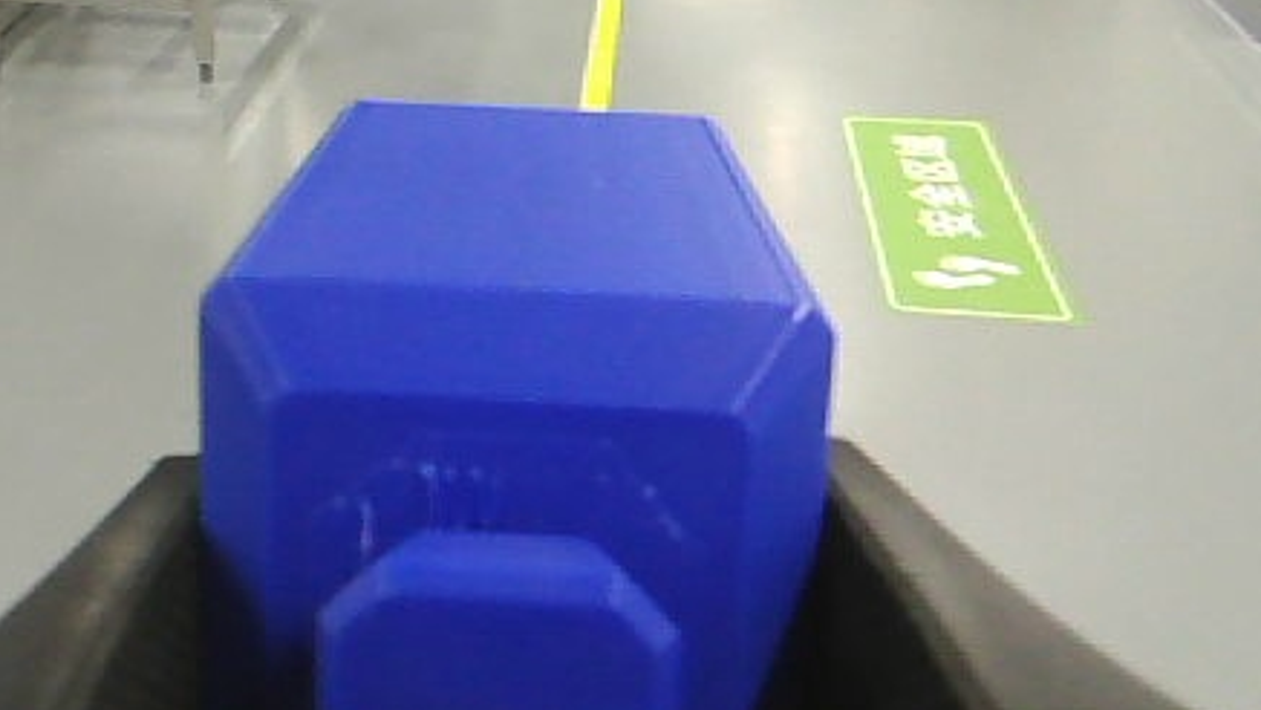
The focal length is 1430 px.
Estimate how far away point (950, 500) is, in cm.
174.4
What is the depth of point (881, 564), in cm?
10.0
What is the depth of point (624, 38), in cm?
322.8
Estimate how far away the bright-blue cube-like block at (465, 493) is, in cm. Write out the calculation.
True size ≈ 4.8 cm
Edges: (201, 481), (826, 510)
Size in the image = √((826 - 201)² + (510 - 481)²) = 626 px
Depth = focal length · true size / size in the image = 1430 · 4.8 / 626 = 11.0 cm
